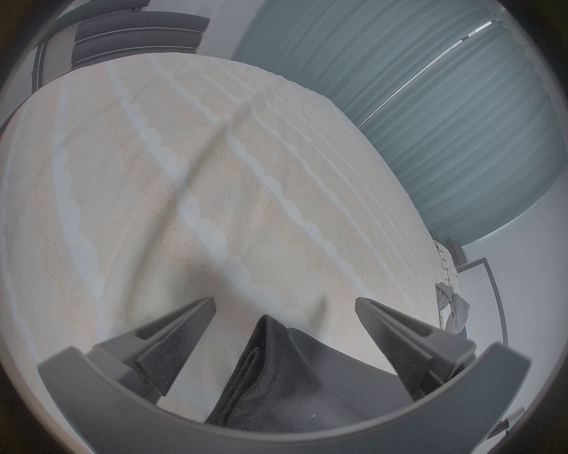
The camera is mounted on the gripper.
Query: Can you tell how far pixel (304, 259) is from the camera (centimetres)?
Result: 12.7
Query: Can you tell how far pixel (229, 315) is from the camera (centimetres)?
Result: 7.8
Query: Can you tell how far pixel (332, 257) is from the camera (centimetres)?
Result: 14.8
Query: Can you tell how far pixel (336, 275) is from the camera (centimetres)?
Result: 14.0
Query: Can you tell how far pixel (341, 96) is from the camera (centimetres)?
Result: 99.9
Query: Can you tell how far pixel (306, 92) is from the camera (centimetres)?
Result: 53.9
